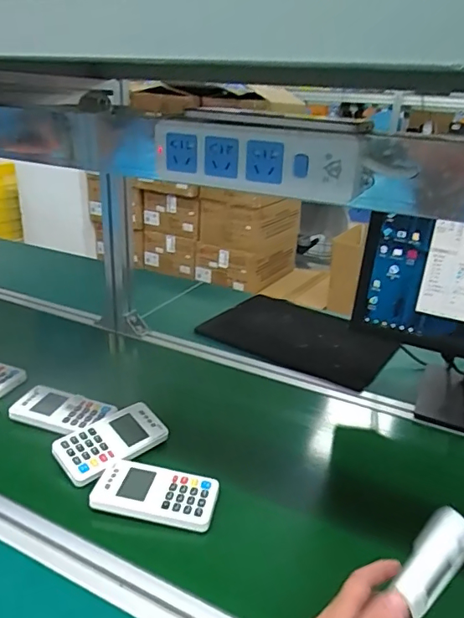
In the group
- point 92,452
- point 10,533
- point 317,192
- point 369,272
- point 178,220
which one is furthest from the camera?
point 178,220

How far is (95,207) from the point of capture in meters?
2.54

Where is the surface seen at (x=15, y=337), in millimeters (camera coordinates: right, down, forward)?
(-457, 61, 1029)

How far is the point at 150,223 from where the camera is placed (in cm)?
250.0

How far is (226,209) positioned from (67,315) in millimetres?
1296

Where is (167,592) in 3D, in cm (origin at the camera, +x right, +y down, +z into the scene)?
(-6.2, 27.2, 46.8)

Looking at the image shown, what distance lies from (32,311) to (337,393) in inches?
27.20

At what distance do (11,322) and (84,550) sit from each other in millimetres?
691

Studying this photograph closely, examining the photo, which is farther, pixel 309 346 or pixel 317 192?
pixel 309 346

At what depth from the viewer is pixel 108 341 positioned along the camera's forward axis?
99.3 centimetres

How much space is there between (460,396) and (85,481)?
1.974 feet

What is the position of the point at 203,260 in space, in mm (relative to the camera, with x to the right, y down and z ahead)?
(-137, -235, 2383)

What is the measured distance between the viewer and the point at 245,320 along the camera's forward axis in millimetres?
1088

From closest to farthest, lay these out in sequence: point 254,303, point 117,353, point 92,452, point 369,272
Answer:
1. point 92,452
2. point 369,272
3. point 117,353
4. point 254,303

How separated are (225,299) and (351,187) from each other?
0.78 metres

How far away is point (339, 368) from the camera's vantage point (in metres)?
0.90

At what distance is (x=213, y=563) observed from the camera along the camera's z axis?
1.759 feet

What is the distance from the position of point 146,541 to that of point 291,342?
0.53 m

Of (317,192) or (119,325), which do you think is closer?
(317,192)

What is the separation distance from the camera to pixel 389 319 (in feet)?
2.60

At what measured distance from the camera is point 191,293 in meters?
1.24

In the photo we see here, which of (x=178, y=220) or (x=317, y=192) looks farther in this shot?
(x=178, y=220)

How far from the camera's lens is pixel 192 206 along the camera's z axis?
7.647 ft
